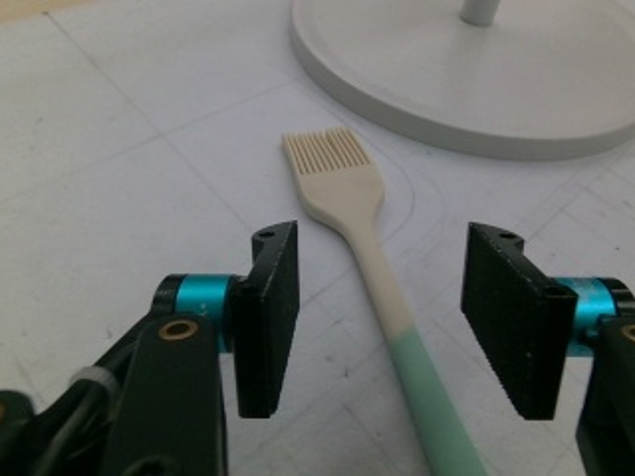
Query: What distance separates the brush at 372,268 from the camera, in millimetres?
Result: 145
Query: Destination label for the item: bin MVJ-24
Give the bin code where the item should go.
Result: MVJ-24
Query: Please report the distance between the lens and point 306,52. Report lengths in millimetres.
Result: 213
Query: What's the camera depth reading for point 580,242, in millimetres?
Result: 156
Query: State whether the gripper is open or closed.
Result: The gripper is open, with a wide gap between its two black jaws.
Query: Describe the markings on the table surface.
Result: The white surface has faint thin lines crossing it, along with small smudges and specks.
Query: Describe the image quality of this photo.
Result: The photo is somewhat soft and grainy, with muted, even lighting.
